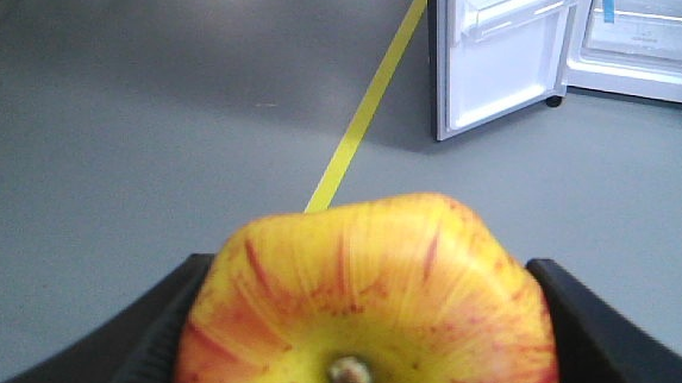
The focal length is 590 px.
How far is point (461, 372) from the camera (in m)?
0.087
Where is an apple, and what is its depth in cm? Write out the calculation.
Pixel: (374, 328)
Endpoints: (185, 325), (550, 325)
Size in the image = 550 - 185 = 365 px
True size: about 5.8 cm
Depth = focal length * true size / size in the image = 590 * 5.8 / 365 = 9.4 cm
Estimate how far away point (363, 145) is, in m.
1.644
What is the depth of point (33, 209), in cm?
160.3
